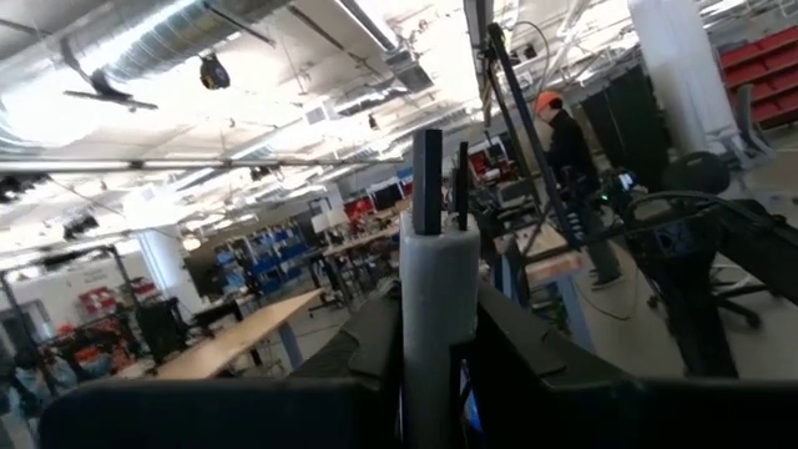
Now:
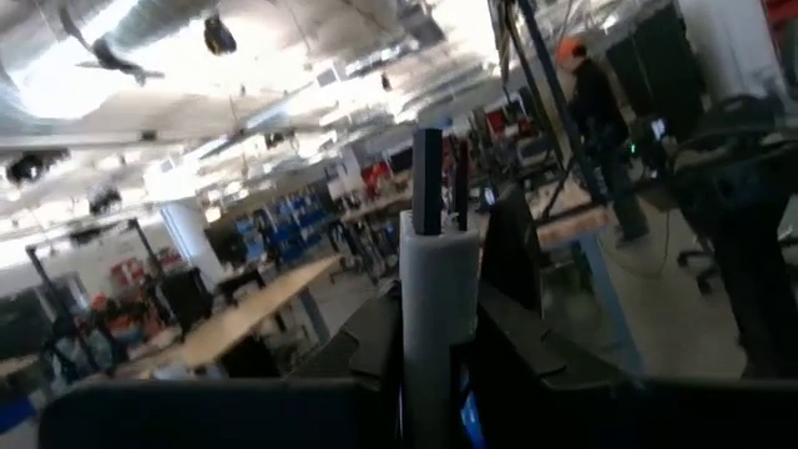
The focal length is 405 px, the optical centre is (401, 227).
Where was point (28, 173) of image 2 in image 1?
[3, 197]
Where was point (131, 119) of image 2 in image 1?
[118, 146]
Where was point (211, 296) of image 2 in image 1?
[187, 327]
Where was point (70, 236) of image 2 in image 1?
[40, 261]
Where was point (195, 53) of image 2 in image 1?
[189, 86]
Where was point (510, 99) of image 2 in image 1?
[492, 142]
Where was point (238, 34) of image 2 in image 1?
[233, 71]
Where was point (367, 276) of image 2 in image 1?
[347, 310]
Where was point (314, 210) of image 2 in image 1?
[296, 243]
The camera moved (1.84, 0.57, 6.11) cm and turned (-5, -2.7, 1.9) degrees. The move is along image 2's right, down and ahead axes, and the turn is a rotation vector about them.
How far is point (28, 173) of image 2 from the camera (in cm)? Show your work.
In image 1: (3, 197)
Lens distortion: small
Corrected for the turn = (3, 197) rotated by (5, 2.7, -1.9) degrees = (34, 176)
Parallax in x = 34 − 28 = 6 px, too small to triangulate
Depth ≈ 375.8 cm
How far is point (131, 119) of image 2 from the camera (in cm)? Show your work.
In image 1: (118, 146)
Lens distortion: small
Corrected for the turn = (118, 146) rotated by (5, 2.7, -1.9) degrees = (137, 121)
Parallax in x = 137 − 131 = 6 px, too small to triangulate
Depth ≈ 407.7 cm
